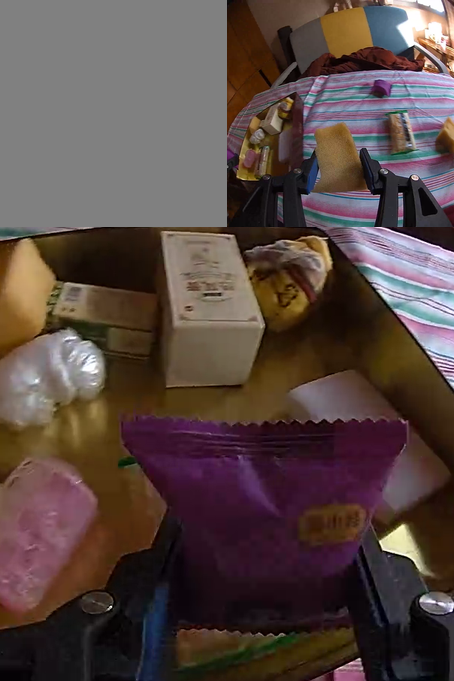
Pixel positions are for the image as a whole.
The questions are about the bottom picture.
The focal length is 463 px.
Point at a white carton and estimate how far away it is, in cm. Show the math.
Pixel: (207, 318)
Edge pixels: (162, 309), (259, 307)
Span in pixels = √((259 − 162)² + (309 − 307)²) = 97 px
Physical span ≈ 5.5 cm
Distance from the camera = focal length × physical span / span in pixels = 463 × 5.5 / 97 = 26.3 cm
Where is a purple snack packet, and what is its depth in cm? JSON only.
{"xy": [267, 506], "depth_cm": 8.5}
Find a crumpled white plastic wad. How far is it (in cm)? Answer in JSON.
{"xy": [38, 378], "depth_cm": 21.5}
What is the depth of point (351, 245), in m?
0.45
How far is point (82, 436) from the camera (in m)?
0.24
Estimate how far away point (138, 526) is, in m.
0.21
